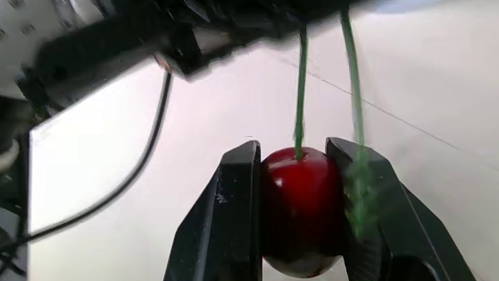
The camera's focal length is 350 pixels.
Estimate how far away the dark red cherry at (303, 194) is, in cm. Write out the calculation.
True size ≈ 3.0 cm
Edge pixels: (303, 147), (303, 277)
Size in the image = 277 - 147 = 130 px
Depth = focal length × true size / size in the image = 350 × 3.0 / 130 = 8.1 cm
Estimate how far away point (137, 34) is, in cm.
10.1
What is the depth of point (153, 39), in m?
0.101
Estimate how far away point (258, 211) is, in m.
0.068
